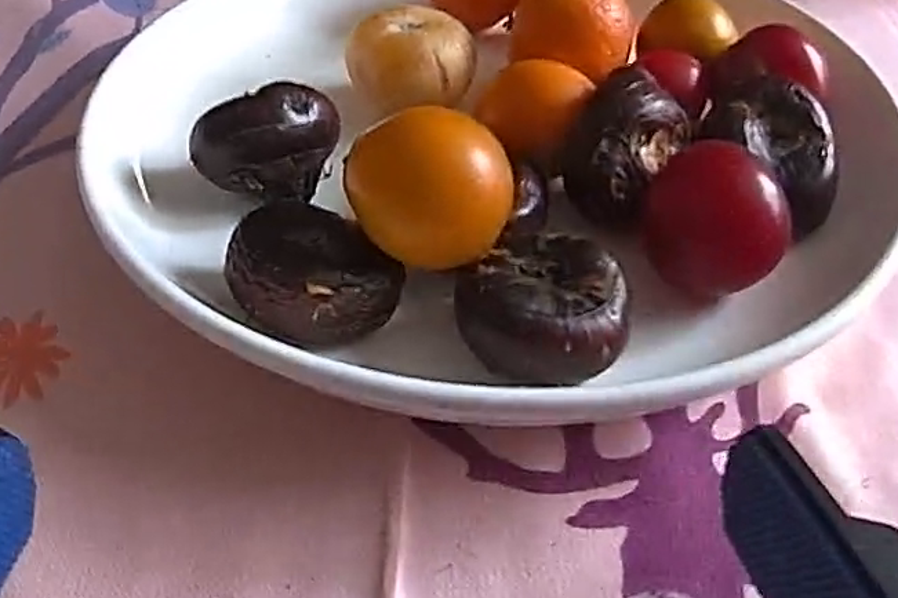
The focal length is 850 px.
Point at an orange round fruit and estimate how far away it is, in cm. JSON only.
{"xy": [429, 181], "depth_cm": 18.5}
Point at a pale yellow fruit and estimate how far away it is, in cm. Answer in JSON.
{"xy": [406, 55], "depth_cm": 26.5}
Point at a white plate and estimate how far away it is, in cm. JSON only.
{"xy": [284, 18], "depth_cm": 32.5}
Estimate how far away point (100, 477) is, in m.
0.19
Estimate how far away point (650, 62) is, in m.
0.26
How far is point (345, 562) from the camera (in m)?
0.17
